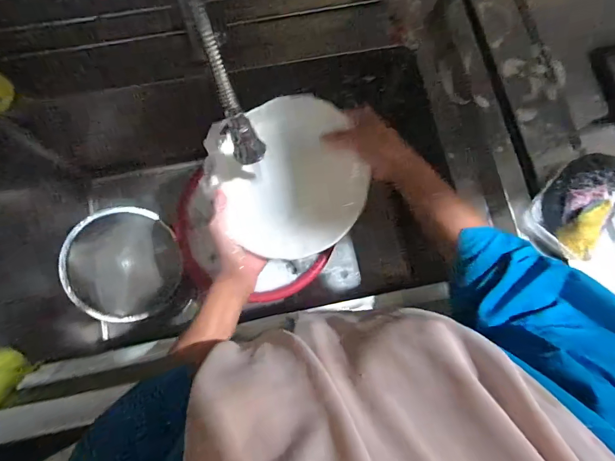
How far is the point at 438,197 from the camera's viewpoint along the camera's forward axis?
15.69 inches

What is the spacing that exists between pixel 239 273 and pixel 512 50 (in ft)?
1.839

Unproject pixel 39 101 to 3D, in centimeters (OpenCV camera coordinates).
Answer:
(-45.1, -21.6, 59.6)

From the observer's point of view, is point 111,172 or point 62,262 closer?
point 62,262

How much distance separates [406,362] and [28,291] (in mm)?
639

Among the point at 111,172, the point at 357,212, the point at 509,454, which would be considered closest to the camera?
the point at 509,454

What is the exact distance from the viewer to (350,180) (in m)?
0.445

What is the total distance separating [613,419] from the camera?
214 millimetres

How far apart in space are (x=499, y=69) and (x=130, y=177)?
0.736 metres

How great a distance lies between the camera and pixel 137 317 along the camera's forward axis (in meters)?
0.726

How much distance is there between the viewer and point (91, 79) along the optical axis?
64.4 centimetres

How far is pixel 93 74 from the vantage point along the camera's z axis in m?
0.642

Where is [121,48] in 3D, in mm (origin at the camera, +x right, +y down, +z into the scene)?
(-339, -332, 645)

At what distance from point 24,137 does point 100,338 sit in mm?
418

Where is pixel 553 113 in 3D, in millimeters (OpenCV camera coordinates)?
(385, -183, 554)

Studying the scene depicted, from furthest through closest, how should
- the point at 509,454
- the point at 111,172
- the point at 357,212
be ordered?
the point at 111,172 → the point at 357,212 → the point at 509,454

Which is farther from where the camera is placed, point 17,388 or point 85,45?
point 85,45

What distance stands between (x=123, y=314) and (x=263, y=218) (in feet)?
1.445

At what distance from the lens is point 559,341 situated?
0.977 feet

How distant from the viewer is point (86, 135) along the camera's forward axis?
0.678 meters

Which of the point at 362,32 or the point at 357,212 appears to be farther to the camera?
the point at 362,32

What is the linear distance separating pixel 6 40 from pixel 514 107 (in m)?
0.778

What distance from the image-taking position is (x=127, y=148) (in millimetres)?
744
